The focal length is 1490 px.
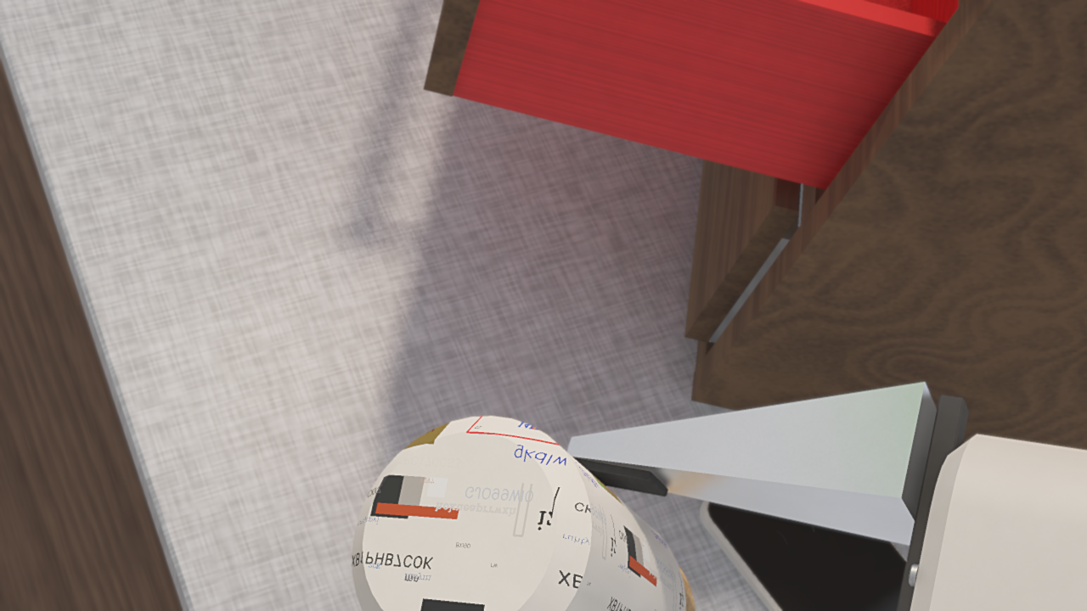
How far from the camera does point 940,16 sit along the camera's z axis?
2.082 ft

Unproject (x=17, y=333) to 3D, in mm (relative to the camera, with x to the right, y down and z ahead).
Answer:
(-492, 26, 1397)

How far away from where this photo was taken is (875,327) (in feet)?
2.16

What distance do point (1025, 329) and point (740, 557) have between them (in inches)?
6.65

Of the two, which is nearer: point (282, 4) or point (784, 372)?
point (784, 372)

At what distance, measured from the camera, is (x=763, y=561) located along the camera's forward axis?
2.313 ft

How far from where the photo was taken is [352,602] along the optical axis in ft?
2.17

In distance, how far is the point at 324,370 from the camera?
71.0 cm

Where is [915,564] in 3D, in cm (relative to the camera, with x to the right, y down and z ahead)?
(8.2, 5.7, 32.9)

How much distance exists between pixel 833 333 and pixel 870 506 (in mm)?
329

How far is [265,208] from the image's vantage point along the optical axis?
2.439ft

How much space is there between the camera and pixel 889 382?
27.61 inches

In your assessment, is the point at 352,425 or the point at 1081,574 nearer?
the point at 1081,574

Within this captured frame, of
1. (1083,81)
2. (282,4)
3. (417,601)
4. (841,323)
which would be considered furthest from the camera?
(282,4)

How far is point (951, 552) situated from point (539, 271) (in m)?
0.45

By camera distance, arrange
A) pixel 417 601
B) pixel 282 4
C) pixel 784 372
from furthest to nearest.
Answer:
pixel 282 4, pixel 784 372, pixel 417 601

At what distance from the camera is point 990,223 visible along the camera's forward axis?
580 millimetres

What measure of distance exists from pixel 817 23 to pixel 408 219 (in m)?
0.28

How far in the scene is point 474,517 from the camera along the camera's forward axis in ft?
1.11

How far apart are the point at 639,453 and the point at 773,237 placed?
0.30 metres

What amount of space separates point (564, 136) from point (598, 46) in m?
0.24

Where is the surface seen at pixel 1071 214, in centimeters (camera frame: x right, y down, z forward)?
(20.0, -3.5, 56.7)
